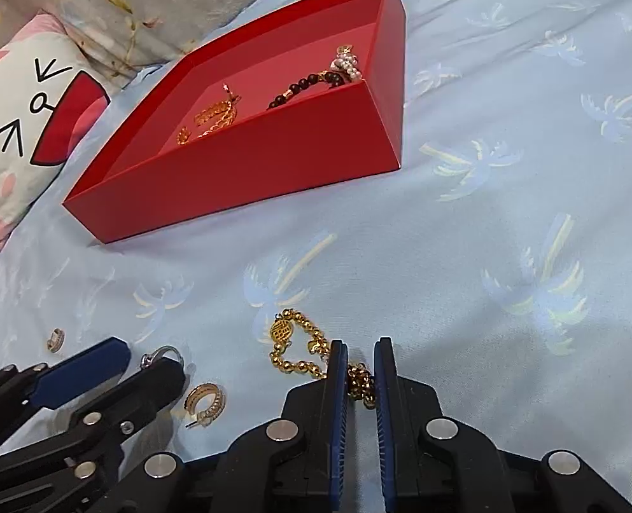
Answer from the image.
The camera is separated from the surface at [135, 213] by 0.243 m.
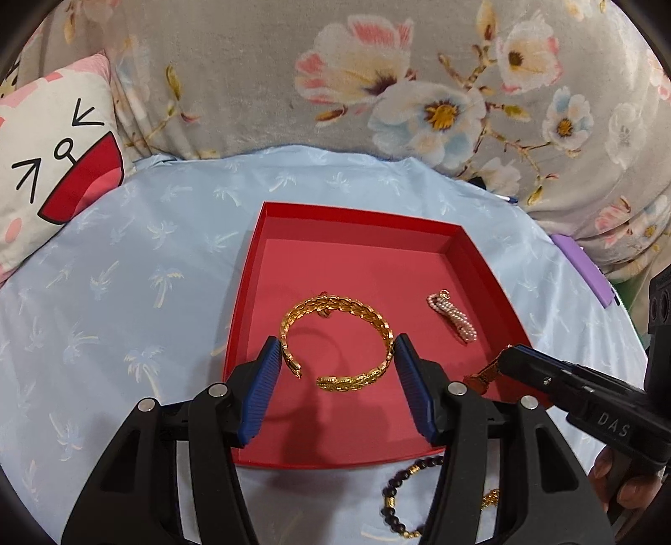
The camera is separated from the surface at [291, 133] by 0.413 m.
